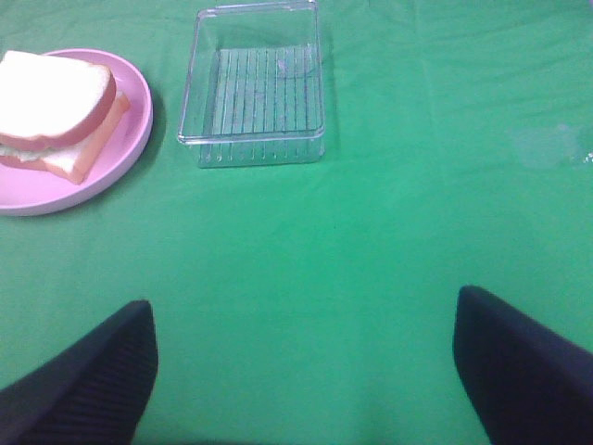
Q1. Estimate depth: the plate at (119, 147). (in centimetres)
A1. Maybe 44.7 centimetres.

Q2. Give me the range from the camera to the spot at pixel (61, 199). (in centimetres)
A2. 39.8 centimetres.

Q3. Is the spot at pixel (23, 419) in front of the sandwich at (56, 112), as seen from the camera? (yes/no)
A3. Yes

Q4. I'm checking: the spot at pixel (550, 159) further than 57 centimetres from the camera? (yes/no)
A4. No

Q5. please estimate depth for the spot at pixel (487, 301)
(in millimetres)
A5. 111 millimetres from the camera.

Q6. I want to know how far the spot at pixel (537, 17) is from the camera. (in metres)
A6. About 0.557 metres.

